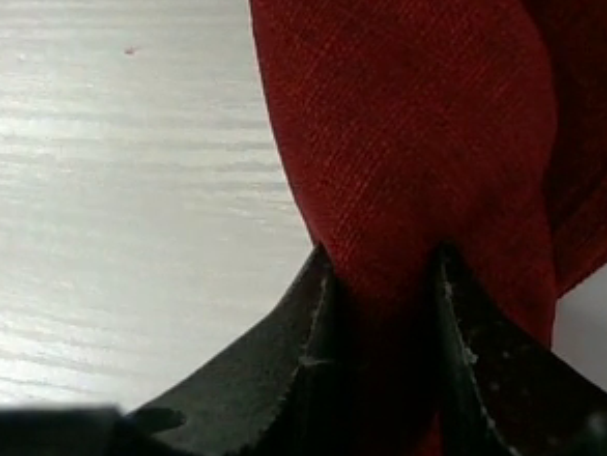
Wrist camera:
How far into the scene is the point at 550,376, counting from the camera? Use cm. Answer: roughly 9.2 centimetres
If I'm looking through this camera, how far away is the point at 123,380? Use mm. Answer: roughly 208 millimetres
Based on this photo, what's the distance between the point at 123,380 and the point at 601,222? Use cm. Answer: roughly 12.3 centimetres
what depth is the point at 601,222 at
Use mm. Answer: roughly 145 millimetres
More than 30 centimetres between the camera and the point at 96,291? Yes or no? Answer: no
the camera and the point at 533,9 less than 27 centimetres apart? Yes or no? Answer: yes
